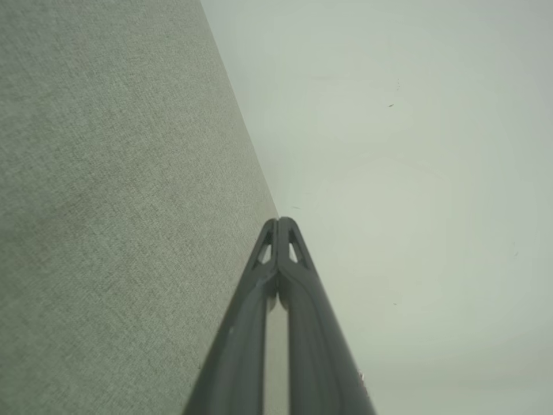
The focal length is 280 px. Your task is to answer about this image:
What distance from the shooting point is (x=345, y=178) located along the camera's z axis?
1.731ft

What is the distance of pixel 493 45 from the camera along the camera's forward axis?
1.321ft

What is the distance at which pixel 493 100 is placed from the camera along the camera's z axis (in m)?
0.43

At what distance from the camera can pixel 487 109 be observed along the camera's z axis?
439mm

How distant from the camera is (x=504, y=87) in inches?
16.56

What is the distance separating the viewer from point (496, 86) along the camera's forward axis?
0.42m
